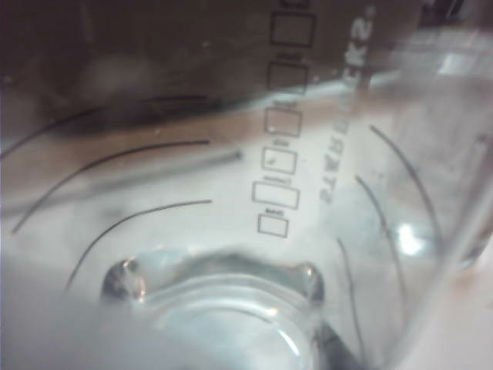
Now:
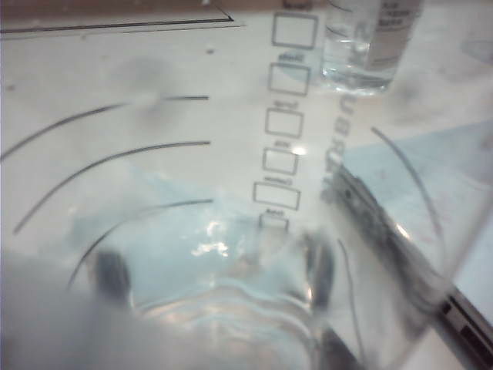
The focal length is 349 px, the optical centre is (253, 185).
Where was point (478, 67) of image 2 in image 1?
out of view
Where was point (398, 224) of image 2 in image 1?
out of view
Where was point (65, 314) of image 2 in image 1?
out of view
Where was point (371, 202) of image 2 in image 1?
out of view
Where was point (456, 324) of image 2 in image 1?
out of view
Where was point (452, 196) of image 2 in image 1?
out of view
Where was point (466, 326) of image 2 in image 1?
out of view
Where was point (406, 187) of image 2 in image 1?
out of view
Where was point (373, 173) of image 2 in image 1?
out of view
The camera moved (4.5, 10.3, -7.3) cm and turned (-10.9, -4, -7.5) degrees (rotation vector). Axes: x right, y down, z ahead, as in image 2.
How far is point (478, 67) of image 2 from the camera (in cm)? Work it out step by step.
Match in image 1: out of view, so can't triangulate
Depth: about 37.5 cm
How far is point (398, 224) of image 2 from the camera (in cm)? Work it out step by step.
Match in image 1: out of view, so can't triangulate
Depth: about 17.5 cm
